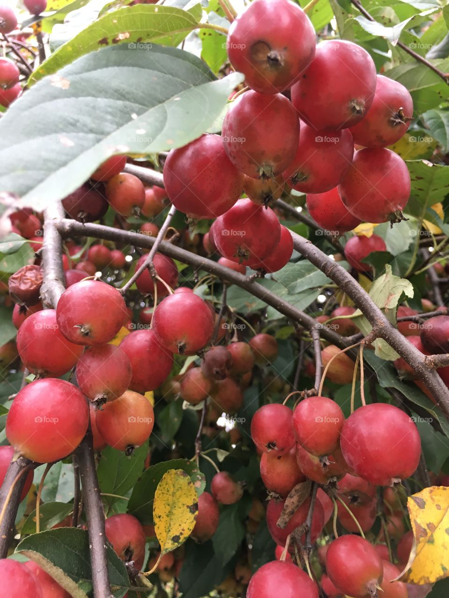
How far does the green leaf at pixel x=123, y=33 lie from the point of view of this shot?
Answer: Measured from the camera, the green leaf at pixel x=123, y=33 is 19.2 cm away.
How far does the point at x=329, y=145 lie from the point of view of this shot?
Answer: Measured from the camera, the point at x=329, y=145 is 19.3 cm away.
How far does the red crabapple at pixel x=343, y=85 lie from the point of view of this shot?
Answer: Measured from the camera, the red crabapple at pixel x=343, y=85 is 18.1 cm away.
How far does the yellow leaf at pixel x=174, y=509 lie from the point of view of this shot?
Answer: Measured from the camera, the yellow leaf at pixel x=174, y=509 is 23.4 cm away.
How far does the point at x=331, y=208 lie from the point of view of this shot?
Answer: Measured from the camera, the point at x=331, y=208 is 24.1 cm away.
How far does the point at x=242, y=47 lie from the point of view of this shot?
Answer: Measured from the camera, the point at x=242, y=47 is 17.0 cm away.
